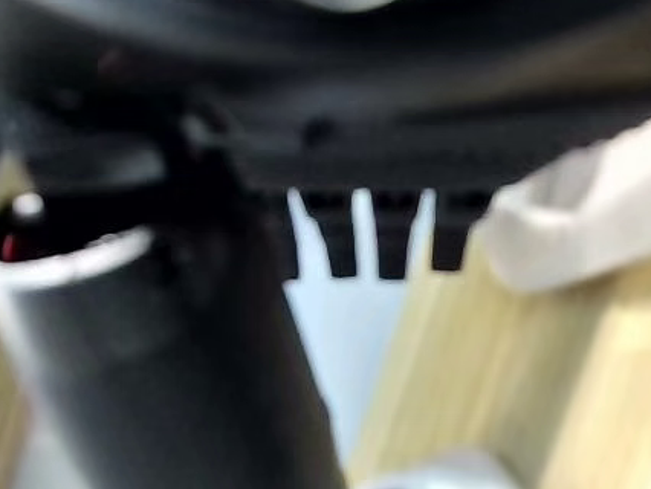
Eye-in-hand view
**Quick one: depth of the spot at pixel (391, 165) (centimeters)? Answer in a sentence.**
From the viewpoint of this photo, the spot at pixel (391, 165) is 6.6 cm away.

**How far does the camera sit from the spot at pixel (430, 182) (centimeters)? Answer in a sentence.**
From the lens, the spot at pixel (430, 182) is about 6.8 cm away.

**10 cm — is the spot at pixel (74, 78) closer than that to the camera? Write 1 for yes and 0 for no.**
1

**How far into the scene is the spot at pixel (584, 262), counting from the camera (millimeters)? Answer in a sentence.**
The camera sees the spot at pixel (584, 262) at a depth of 181 mm.

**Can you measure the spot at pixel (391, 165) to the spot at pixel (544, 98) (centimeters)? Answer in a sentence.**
The distance from the spot at pixel (391, 165) to the spot at pixel (544, 98) is 2.2 cm.

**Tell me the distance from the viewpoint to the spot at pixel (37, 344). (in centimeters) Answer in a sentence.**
Measured from the camera, the spot at pixel (37, 344) is 6.2 cm away.

